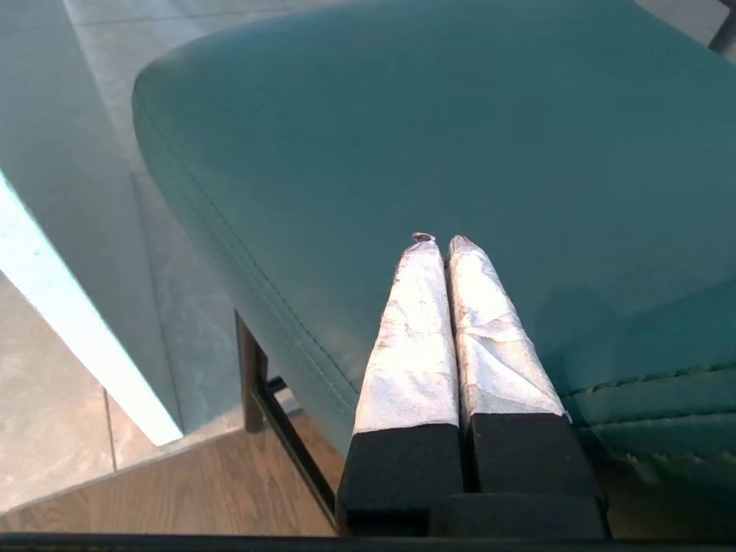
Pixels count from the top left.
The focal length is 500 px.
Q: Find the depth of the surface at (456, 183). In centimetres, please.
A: Around 25.2 centimetres.
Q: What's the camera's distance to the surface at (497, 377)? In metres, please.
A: Around 0.086 metres.
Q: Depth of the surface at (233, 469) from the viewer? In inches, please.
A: Around 29.4 inches.
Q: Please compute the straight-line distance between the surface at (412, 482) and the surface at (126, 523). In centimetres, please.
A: Around 77.7 centimetres.
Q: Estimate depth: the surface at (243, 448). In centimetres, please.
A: Around 76.3 centimetres.
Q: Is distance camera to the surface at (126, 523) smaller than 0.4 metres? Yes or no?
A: No.
